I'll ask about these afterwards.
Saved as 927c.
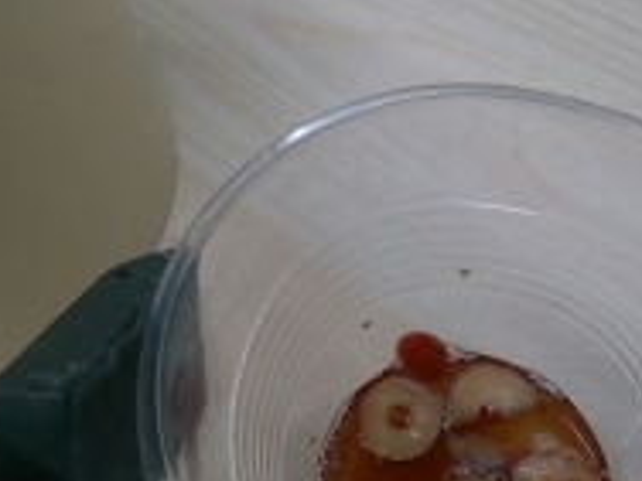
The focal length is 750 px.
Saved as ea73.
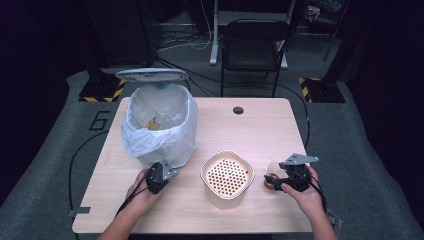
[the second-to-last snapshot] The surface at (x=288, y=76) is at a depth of twenty-three centimetres.
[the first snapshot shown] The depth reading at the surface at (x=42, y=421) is seven centimetres.
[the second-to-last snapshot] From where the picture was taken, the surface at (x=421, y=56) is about twenty-two centimetres away.
